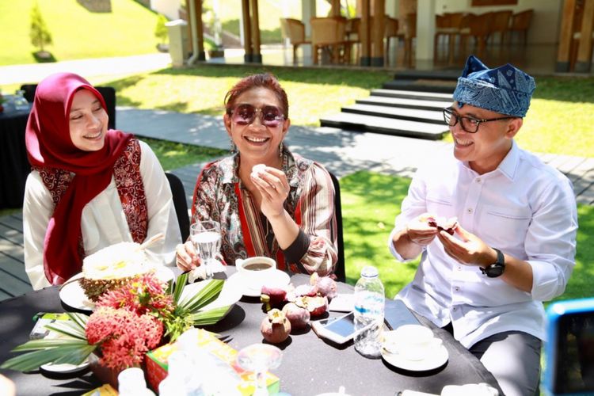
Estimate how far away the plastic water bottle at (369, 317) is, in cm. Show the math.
Edges: (372, 266), (367, 357)
Real size ~ 29.2 cm
Size in pixels = sqrt((372 - 367)**2 + (357 - 266)**2) = 91 px
Focal length ~ 510 px
Distance = focal length * real size / size in pixels = 510 * 29.2 / 91 = 163.6 cm
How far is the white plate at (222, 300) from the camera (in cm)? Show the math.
Edges: (178, 302), (241, 289)
Real size ~ 22.8 cm
Size in pixels = sqrt((241 - 178)**2 + (302 - 289)**2) = 64 px
Distance = focal length * real size / size in pixels = 510 * 22.8 / 64 = 181.7 cm
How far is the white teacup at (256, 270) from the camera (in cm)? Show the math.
Edges: (236, 268), (276, 268)
Real size ~ 15.9 cm
Size in pixels = 276 - 236 = 40 px
Distance = focal length * real size / size in pixels = 510 * 15.9 / 40 = 202.7 cm
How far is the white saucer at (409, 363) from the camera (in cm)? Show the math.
Edges: (383, 360), (448, 353)
Real size ~ 19.5 cm
Size in pixels = sqrt((448 - 383)**2 + (360 - 353)**2) = 65 px
Distance = focal length * real size / size in pixels = 510 * 19.5 / 65 = 153.0 cm
